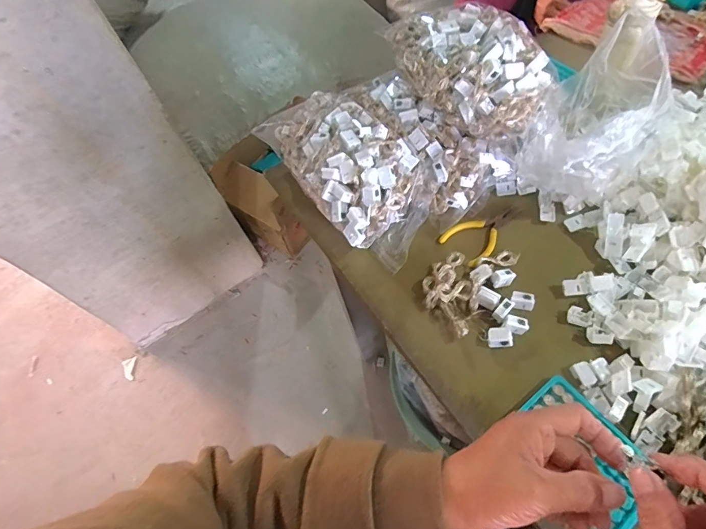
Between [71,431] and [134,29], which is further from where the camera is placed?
[134,29]

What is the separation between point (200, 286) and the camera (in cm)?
126.4

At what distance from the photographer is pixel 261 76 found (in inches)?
57.69

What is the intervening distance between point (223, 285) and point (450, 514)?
1.18m

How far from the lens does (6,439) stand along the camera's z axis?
3.843 feet

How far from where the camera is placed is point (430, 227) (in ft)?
1.78

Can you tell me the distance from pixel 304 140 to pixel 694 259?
1.665 ft

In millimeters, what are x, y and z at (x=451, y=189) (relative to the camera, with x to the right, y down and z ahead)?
(135, -102, 523)

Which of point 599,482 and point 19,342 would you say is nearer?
point 599,482

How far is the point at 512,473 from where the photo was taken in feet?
0.81

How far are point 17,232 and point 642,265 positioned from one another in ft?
3.60

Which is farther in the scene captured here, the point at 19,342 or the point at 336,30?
the point at 336,30

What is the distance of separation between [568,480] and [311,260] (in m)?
1.20

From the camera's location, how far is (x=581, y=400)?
0.39 m

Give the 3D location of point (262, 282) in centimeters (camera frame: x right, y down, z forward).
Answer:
(-29.3, 5.8, 137.0)

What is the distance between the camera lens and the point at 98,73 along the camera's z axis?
2.517ft

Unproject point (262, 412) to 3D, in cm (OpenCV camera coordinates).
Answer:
(-25.0, 42.5, 117.3)

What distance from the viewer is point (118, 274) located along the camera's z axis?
1.07 metres

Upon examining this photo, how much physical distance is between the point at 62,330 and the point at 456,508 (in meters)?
1.43

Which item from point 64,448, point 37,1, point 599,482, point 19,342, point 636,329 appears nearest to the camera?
point 599,482

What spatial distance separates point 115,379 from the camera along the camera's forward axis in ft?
4.03

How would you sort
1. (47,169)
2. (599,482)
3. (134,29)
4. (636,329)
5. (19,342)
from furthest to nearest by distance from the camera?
(134,29)
(19,342)
(47,169)
(636,329)
(599,482)

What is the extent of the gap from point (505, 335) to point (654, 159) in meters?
0.30
